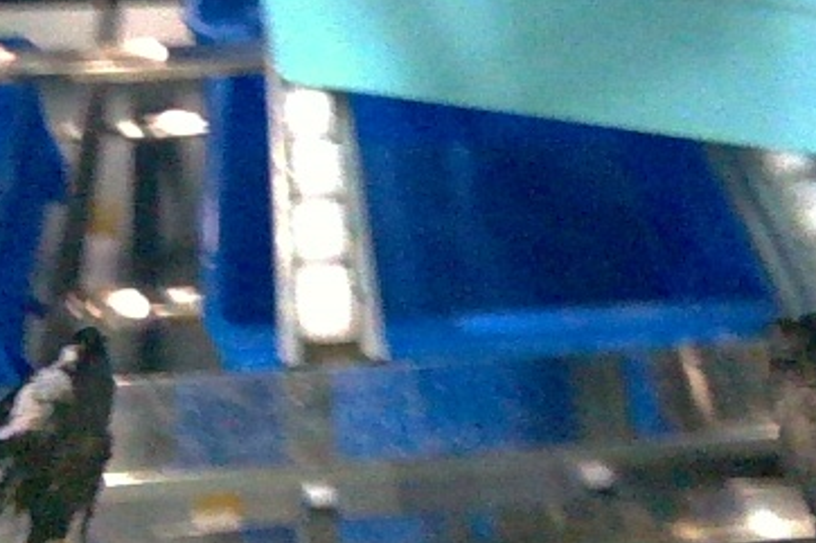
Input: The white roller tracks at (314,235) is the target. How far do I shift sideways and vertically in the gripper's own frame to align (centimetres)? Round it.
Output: Left: 3 cm, down: 16 cm.
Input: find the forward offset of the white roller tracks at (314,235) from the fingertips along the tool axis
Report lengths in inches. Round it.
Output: 10 in.
